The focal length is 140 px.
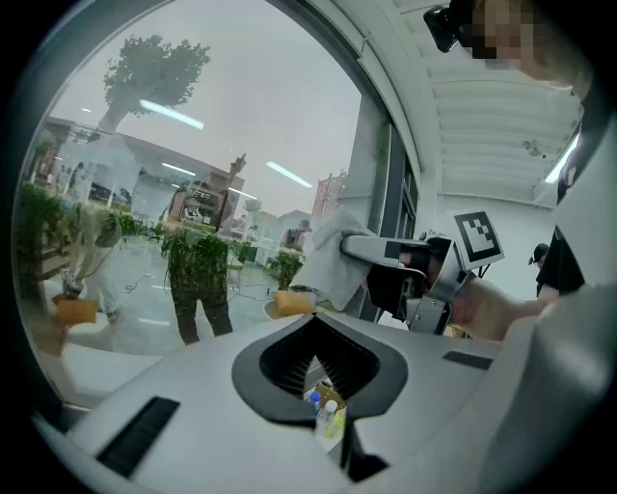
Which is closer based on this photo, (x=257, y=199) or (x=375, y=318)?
(x=257, y=199)

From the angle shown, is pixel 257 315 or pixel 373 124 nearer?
pixel 257 315

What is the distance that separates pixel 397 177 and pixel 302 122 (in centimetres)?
82.5

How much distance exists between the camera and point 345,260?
0.557ft

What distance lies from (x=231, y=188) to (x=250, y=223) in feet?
0.531

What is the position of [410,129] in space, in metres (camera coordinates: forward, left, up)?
(1.082, -1.008, 1.157)

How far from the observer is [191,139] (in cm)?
37.0

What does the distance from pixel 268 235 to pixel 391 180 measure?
3.388ft

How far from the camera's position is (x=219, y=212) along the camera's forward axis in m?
0.505

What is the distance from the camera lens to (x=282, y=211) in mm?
709

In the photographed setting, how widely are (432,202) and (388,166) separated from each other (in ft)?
3.378

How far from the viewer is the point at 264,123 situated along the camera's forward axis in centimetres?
54.1

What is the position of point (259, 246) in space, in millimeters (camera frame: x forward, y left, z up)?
(634, 232, -15)

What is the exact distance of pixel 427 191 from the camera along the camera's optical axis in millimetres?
1557

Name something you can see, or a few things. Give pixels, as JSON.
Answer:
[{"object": "cloth", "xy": [330, 253]}, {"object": "glass", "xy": [194, 145]}]

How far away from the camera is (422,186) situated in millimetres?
1601

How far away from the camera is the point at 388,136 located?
107.6 centimetres

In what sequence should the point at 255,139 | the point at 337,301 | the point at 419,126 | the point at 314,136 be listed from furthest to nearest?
1. the point at 419,126
2. the point at 314,136
3. the point at 255,139
4. the point at 337,301
